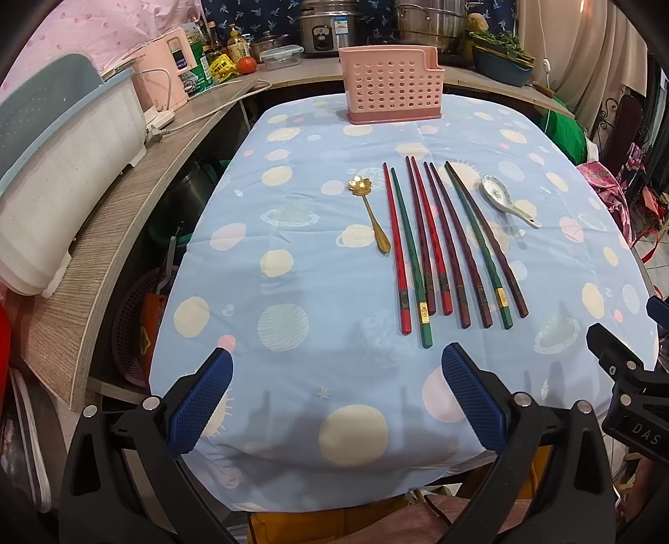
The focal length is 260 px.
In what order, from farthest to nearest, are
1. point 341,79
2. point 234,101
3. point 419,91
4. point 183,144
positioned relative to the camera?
point 341,79 → point 234,101 → point 419,91 → point 183,144

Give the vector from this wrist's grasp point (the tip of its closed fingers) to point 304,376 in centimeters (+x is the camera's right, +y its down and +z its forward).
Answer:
(-2.5, 5.1, 6.7)

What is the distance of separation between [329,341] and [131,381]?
476mm

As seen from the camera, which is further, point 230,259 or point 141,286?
point 141,286

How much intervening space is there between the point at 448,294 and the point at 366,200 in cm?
14.9

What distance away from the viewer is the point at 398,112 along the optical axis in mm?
398

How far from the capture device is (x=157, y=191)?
277 mm

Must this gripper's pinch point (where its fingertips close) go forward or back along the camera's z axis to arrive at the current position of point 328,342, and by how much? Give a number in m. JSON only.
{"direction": "forward", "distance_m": 0.081}

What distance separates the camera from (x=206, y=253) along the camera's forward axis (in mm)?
284

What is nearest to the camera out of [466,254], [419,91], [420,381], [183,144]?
[420,381]

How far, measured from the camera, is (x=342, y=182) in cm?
32.3

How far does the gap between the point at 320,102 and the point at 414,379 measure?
0.589 meters

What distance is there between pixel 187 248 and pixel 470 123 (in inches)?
21.29

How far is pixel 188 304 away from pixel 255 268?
0.087 m

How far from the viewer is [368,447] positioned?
161mm

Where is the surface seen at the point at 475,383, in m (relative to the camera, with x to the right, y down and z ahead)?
(0.050, 0.040, 0.076)

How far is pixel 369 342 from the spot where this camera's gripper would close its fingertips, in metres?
0.086

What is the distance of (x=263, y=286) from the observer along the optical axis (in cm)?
24.9

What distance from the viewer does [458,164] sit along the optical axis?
323 mm

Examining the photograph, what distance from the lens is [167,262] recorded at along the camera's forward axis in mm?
489

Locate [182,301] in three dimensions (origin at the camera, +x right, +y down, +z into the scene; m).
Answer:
(-0.171, 0.034, 0.250)

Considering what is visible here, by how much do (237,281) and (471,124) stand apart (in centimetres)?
49.7

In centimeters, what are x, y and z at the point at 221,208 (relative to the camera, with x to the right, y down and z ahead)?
(-15.9, -8.7, 32.6)

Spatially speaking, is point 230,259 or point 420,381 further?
point 230,259

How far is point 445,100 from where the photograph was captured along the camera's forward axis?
0.472 m

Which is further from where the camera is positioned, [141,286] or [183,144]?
[141,286]

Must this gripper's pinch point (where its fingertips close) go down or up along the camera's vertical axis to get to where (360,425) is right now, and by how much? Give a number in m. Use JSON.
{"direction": "down", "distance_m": 0.083}
